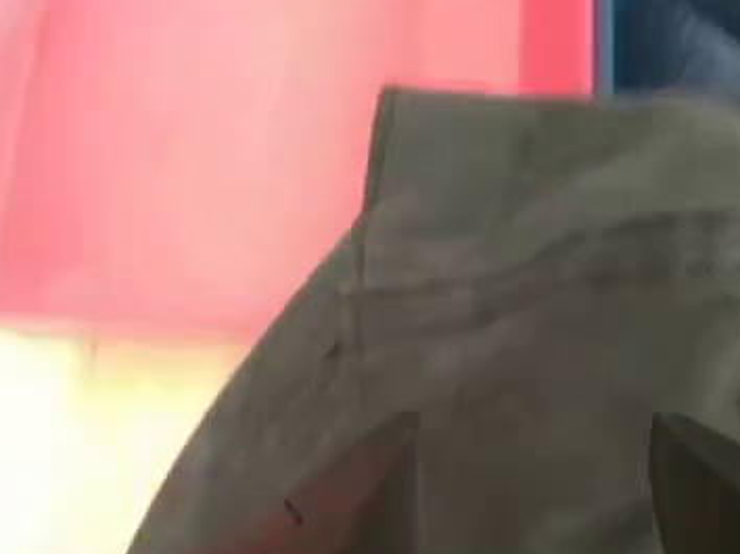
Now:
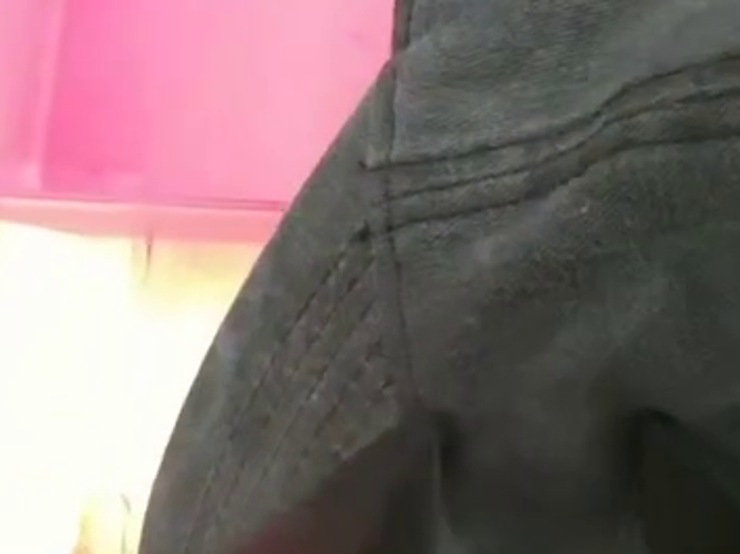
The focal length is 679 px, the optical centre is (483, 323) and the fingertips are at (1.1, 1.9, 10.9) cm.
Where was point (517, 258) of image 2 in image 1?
[466, 369]
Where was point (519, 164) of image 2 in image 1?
[466, 295]
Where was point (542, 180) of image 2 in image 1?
[485, 308]
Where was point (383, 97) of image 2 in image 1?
[355, 243]
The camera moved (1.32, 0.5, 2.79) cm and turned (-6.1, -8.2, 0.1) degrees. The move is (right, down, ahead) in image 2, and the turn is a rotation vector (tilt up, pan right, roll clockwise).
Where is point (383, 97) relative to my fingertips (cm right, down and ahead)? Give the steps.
Same point in image 1: (355, 243)
Lens distortion: small
Without the rotation = (355, 243) rotated by (6.1, 8.2, -0.1) degrees = (452, 170)
Parallax in y = 170 − 97 = 73 px
Pixels from centre = 170 − 323 = -153 px
Depth = (focal length × move down − pixels from centre × move ahead) ÷ parallax = (679 × 0.5 − (-153) × 2.79) ÷ 73 = (339.5 − (-426.87)) ÷ 73 = 766.37 ÷ 73 = 10.5 cm
Right of the camera = (x − centre x) × depth ÷ focal length = (383 − 483) × 10.5 ÷ 679 = -1.5 cm
Down from the camera = (y − centre y) × depth ÷ focal length = (97 − 323) × 10.5 ÷ 679 = -3.5 cm
From the fingertips = (right, down, depth) − fingertips = (-1.5, -3.5, 10.5) − (1.1, 1.9, 10.9) = (-2.6, -5.4, -0.4) cm
If I closed now, would that point be between the fingertips? no
